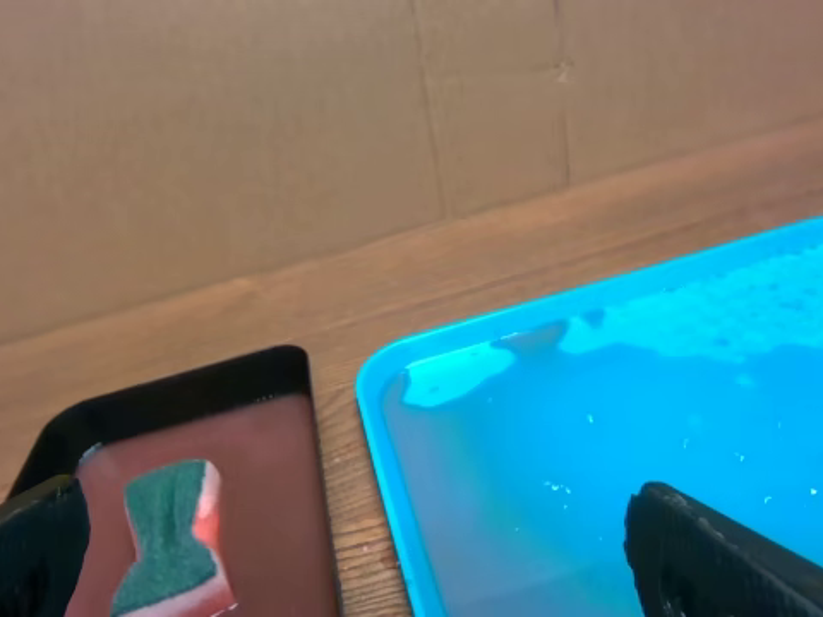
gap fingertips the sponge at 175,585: 7.8 inches
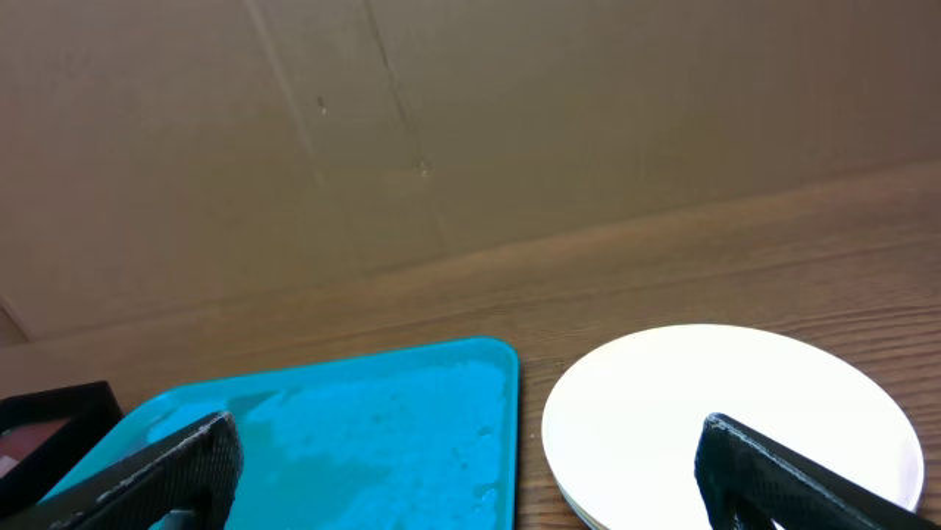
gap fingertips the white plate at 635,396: 10.4 inches
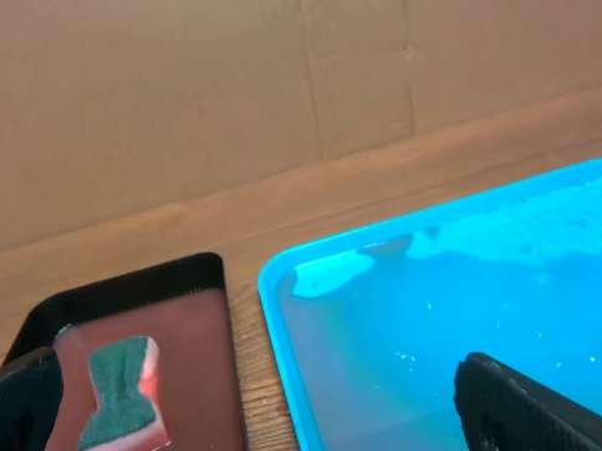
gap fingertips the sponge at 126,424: 7.9 inches
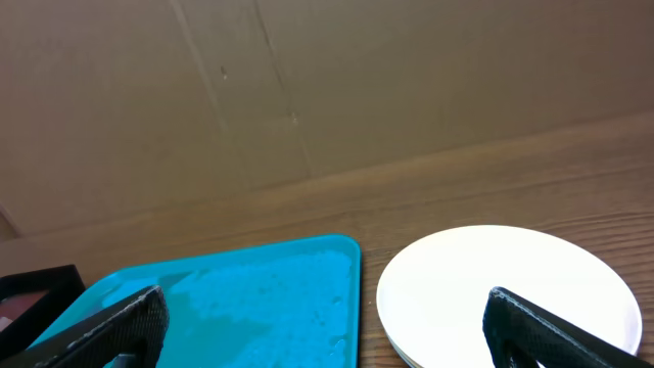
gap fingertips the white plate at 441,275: 10.4 inches
